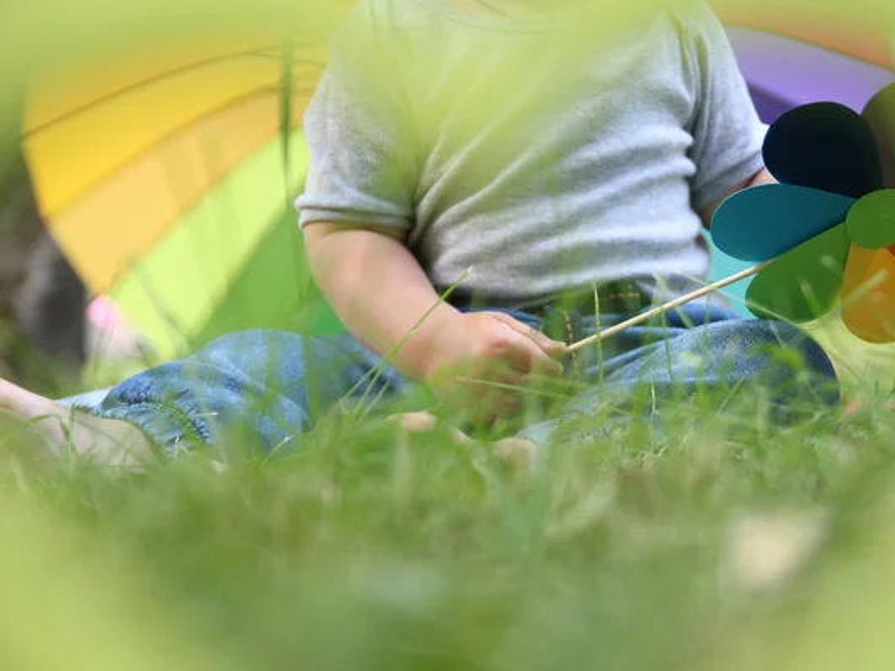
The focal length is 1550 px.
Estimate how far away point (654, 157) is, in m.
1.153
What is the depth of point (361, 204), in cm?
111.5
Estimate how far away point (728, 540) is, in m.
0.624
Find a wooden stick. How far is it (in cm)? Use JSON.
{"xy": [666, 307], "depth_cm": 92.5}
